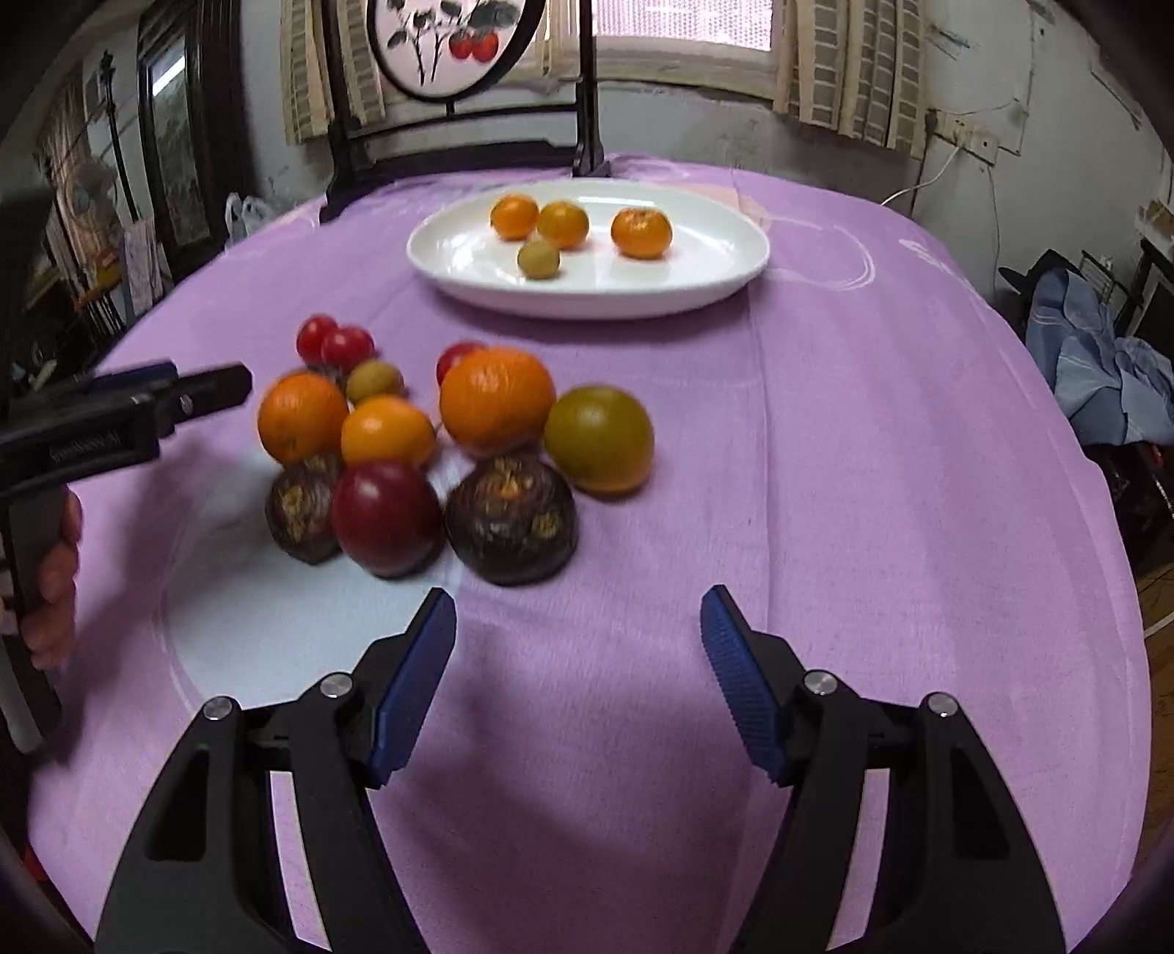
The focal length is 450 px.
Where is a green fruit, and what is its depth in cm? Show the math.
Pixel: (599, 437)
Edges: (598, 384), (598, 496)
Size in pixels = 496 - 384 = 112 px
Physical size ~ 3.9 cm
Depth = focal length * physical size / size in pixels = 450 * 3.9 / 112 = 15.7 cm
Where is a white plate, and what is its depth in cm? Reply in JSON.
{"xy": [588, 305], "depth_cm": 21.0}
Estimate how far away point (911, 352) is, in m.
0.220
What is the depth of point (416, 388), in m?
0.212
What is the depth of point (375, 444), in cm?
15.7
